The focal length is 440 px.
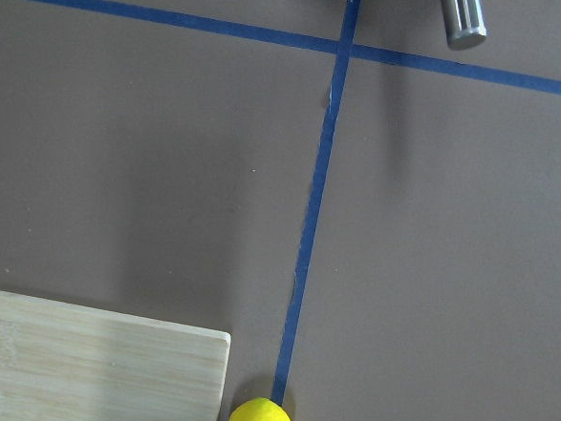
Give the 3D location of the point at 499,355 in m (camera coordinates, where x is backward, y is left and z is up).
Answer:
(-0.351, -0.173, -0.115)

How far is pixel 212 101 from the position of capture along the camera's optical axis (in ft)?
1.12

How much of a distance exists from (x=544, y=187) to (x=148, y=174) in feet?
1.01

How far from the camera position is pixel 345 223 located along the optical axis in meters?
0.35

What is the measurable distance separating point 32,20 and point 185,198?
0.603ft

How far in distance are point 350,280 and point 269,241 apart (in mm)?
71

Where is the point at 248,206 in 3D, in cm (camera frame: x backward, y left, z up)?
(-34.7, 2.6, 0.3)

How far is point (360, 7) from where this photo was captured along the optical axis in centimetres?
33.4

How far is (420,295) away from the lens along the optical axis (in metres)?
0.35

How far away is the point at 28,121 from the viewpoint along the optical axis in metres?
0.35

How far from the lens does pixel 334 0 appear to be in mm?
334

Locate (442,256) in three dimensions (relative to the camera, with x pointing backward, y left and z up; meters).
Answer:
(-0.346, -0.127, -0.036)

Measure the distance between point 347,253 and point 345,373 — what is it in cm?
9.7

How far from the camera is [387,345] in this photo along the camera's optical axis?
352 millimetres

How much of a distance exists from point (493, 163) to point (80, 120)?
1.061ft

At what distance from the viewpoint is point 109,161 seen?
1.139 feet

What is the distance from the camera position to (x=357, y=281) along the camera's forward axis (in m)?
0.35

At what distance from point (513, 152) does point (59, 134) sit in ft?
1.16
